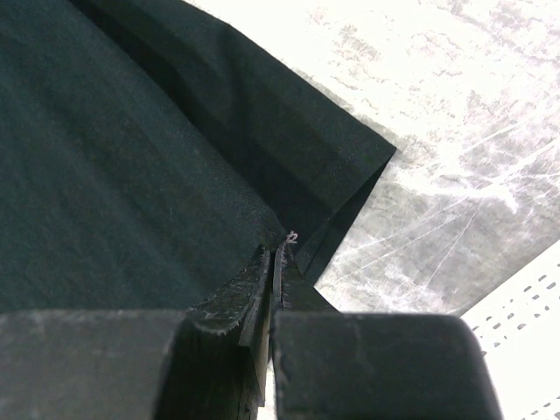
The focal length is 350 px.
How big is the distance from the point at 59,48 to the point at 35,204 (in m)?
0.110

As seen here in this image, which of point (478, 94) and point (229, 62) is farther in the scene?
point (229, 62)

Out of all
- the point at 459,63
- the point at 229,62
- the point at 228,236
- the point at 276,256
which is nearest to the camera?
the point at 276,256

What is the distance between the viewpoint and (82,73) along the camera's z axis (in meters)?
0.212

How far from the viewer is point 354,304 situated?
227mm

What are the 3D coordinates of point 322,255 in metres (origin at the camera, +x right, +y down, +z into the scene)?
(0.023, 0.031, 0.220)

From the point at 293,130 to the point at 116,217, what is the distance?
13.5cm

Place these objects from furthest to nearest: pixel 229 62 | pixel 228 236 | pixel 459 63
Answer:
pixel 228 236 > pixel 229 62 > pixel 459 63

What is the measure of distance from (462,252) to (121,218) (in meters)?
0.220

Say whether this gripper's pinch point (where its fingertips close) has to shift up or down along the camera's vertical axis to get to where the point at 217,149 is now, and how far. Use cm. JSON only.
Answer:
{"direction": "up", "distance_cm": 5.5}

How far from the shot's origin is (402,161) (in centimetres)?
19.4

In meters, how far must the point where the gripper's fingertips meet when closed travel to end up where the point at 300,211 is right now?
0.066

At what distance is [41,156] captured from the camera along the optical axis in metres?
0.233

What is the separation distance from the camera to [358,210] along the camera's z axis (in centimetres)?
20.7

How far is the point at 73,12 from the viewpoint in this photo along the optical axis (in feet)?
0.665

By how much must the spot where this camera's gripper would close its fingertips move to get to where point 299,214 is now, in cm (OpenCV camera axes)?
(1.3, -1.4, 6.3)

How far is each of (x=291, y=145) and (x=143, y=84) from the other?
9.9cm

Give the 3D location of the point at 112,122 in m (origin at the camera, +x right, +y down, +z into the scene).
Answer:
(-0.111, -0.054, 0.218)

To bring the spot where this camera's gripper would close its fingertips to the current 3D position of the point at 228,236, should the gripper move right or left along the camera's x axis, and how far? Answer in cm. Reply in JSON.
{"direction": "left", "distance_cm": 3.2}

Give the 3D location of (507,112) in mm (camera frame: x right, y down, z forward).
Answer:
(115, -50, 177)

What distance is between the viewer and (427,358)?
31 millimetres

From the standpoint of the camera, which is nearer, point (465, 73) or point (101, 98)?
point (465, 73)

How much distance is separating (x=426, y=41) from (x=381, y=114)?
41 mm

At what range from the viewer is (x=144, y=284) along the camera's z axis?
0.243 metres

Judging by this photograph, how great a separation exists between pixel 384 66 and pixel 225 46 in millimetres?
90

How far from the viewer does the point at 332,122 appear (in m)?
0.196
